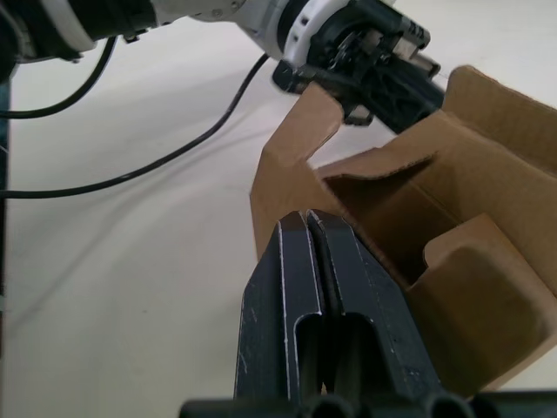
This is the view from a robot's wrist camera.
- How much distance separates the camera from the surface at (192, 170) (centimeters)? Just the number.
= 25.2
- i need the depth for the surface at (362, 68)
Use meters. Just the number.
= 0.166
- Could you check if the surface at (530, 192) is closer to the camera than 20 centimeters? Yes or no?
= Yes
